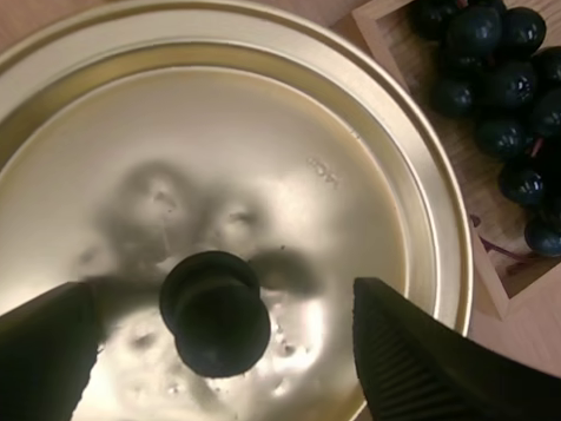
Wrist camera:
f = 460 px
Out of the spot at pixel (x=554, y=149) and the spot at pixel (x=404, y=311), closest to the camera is the spot at pixel (x=404, y=311).
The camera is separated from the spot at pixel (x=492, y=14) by eighteen centimetres.
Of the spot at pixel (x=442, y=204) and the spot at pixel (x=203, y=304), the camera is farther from the spot at pixel (x=442, y=204).
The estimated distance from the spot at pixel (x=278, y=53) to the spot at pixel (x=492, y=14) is ten centimetres.
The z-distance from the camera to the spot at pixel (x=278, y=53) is thirteen centimetres.
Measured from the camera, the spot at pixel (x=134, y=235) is thirteen centimetres away.
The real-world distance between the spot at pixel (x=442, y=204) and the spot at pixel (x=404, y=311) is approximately six centimetres.
